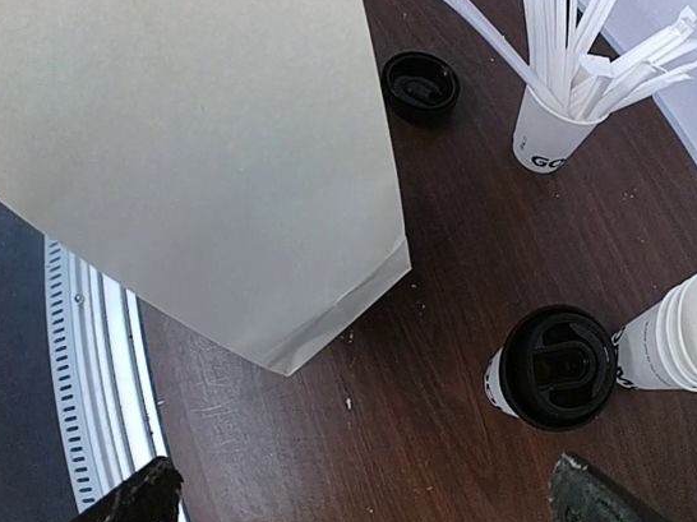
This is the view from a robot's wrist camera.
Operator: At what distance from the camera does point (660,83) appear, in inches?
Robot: 9.5
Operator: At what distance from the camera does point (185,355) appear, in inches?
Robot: 15.6
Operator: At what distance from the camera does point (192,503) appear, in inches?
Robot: 13.6
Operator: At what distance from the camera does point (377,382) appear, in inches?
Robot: 14.9
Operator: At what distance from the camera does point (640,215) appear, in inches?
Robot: 16.4
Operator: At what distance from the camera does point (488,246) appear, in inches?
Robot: 16.3
